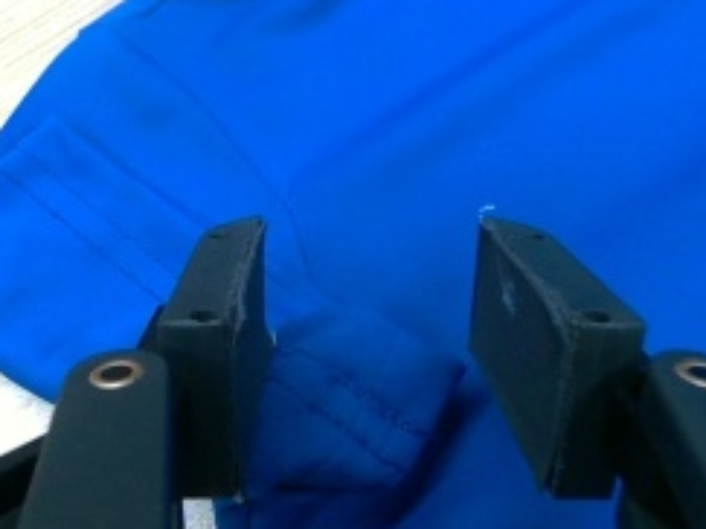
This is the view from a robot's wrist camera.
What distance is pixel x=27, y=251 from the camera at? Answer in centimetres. 12.7 cm
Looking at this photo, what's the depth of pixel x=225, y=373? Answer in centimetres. 7.3 cm
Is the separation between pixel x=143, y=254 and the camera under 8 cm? no
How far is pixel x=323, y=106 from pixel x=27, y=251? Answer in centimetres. 7.3 cm
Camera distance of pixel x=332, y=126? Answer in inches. 5.5 in
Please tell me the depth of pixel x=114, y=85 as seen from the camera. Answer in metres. 0.158 m
